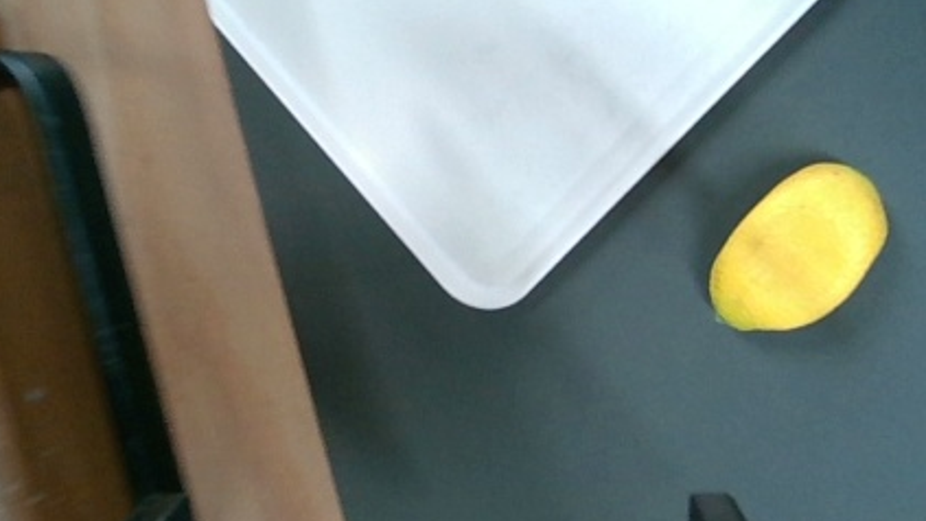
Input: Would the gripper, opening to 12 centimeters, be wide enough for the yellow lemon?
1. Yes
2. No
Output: 1. Yes
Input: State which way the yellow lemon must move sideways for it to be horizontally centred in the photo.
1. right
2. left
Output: 2. left
